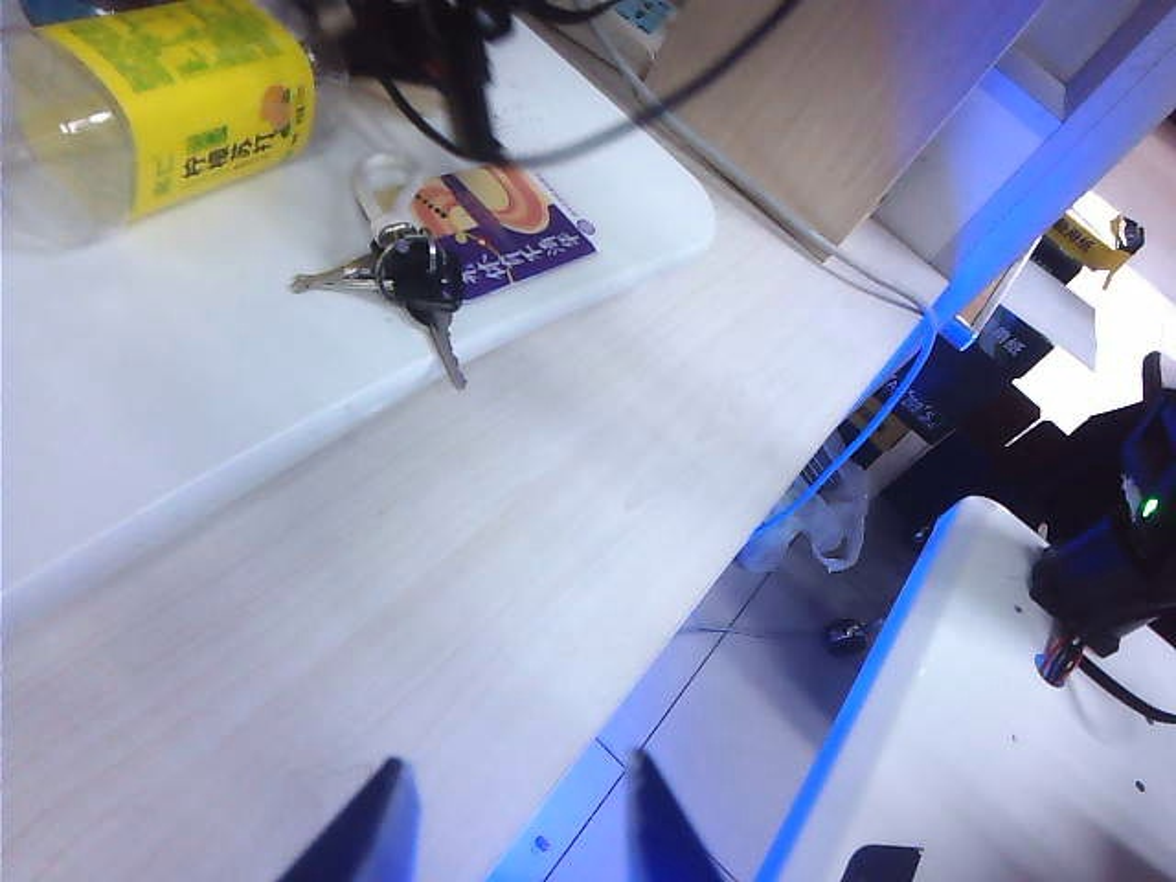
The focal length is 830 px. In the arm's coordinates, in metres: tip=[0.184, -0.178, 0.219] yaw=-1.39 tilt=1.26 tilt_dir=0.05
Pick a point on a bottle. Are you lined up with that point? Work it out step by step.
Bottle: pixel (140, 109)
Where the gripper would land if lowered straight down: below the picture
Error right in the picture: about -0.120 m
Error up in the picture: about 0.226 m
Picture right, in the arm's axes = (cos(yaw), sin(yaw)) = (cos(-1.39), sin(-1.39)) = (0.180, -0.984)
Picture up, in the arm's axes = (-sin(yaw), cos(yaw)) = (0.984, 0.180)
Move = error right * picture right + error up * picture up = -0.120 * (0.180, -0.984) + 0.226 * (0.984, 0.180) = (0.201, 0.159) m
Goal = tip + move = (0.184, -0.178) + (0.201, 0.159) = (0.385, -0.019) m
Length of the move = sqrt(0.201^2 + 0.159^2) = 0.256 m
Lined up (within 0.02 m)? 0.256 >= 0.02, so no
